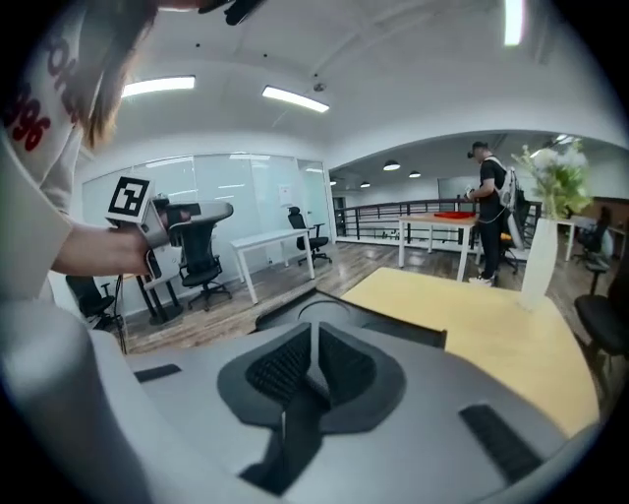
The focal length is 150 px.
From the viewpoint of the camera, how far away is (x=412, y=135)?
2.12 meters

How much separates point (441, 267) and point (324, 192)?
324.6 centimetres

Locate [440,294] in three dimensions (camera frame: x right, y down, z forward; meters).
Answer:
(0.329, 0.118, 0.315)

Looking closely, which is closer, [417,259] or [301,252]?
[417,259]

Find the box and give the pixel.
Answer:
[394, 331]

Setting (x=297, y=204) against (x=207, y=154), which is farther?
(x=297, y=204)

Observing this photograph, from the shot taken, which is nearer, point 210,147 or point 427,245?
point 210,147

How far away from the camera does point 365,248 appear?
3.29 metres

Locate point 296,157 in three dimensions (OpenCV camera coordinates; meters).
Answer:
(-0.457, -2.211, 3.201)

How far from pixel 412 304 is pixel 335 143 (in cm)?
433.1

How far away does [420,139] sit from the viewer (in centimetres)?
204.3

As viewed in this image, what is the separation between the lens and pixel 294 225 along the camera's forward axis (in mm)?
2694

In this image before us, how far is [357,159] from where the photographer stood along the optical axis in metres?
3.23

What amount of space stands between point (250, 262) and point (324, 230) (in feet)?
7.11

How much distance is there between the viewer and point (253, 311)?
1.57m

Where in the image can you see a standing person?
(487, 213)

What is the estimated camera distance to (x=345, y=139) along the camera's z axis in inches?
126.11

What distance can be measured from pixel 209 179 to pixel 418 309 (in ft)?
10.31

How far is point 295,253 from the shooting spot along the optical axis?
3.39 metres
